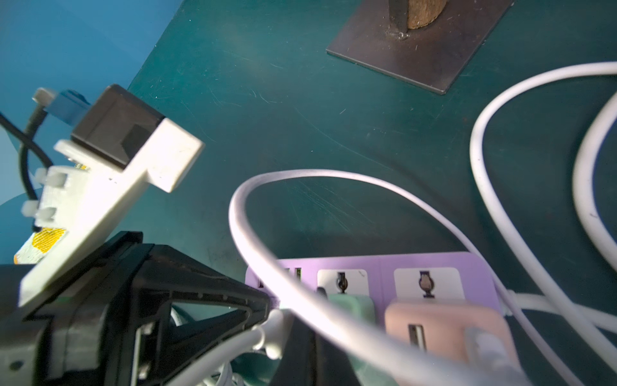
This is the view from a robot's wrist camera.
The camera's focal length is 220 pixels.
Which of these two is further from the camera: the point at (523, 46), the point at (521, 313)? the point at (523, 46)
The point at (153, 361) — depth? A rough figure will do. 11 centimeters
How far away from the viewer does the point at (455, 148) sit? A rough figure will do. 17 centimeters
Where along the depth axis is the point at (129, 365), counting from the camera? A rough figure will do. 10 centimeters
